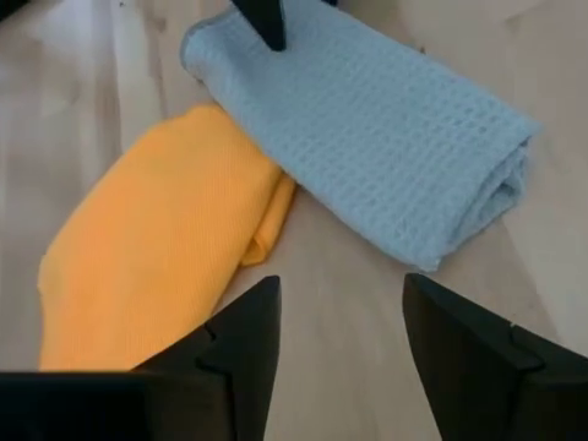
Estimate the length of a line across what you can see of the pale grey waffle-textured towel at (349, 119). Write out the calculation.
Physical size ≈ 10.3 cm
Endpoints: (306, 188), (398, 45)
Size in pixels = √((398 - 306)² + (188 - 45)²) = 170 px
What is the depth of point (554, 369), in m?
0.058
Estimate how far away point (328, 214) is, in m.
0.241
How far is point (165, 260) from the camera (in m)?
0.254
